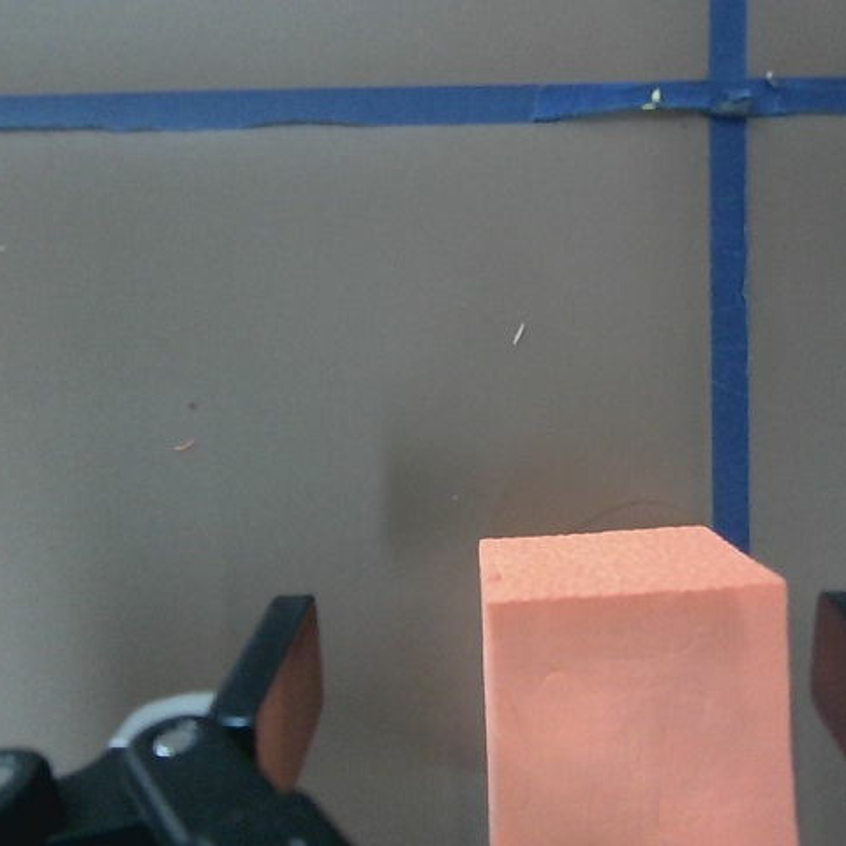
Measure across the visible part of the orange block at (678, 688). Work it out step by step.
Real span ≈ 5.7 cm
Opposite edges: (487, 696), (786, 684)
Apparent span = √((786 - 487)² + (696 - 684)²) = 299 px
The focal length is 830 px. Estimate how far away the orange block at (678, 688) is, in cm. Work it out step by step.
Depth = focal length · real span / apparent span = 830 · 5.7 / 299 = 15.8 cm
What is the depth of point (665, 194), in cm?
21.1
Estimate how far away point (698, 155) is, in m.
0.211
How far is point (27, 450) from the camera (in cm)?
20.5
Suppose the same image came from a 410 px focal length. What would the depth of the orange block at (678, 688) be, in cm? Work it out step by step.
Depth = focal length · real span / apparent span = 410 · 5.7 / 299 = 7.8 cm
